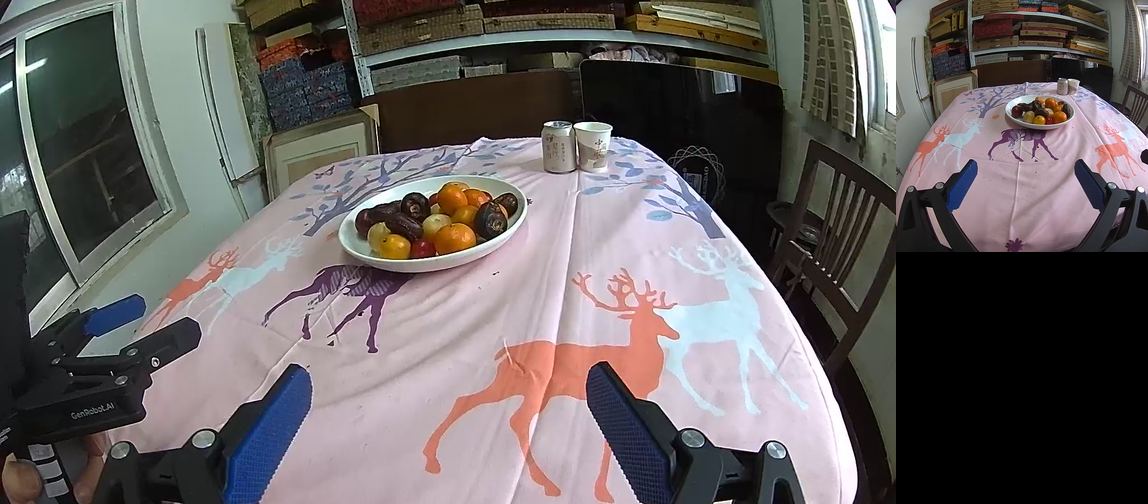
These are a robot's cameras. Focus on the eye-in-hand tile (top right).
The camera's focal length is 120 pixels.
Please verify whether the lens is less than 0.4 m from the drink can at pixel (1062, 86). True or false?
false

Camera-to-pink deer-print tablecloth at pixel (1008, 184) range? (in m) Number only.
0.22

Determine the distance from the drink can at pixel (1062, 86) to the pink deer-print tablecloth at pixel (1008, 184). (in m) Number only.
0.58

Find the distance between the spot at (1026, 31) and the spot at (958, 98). (in m) Number only.
1.07

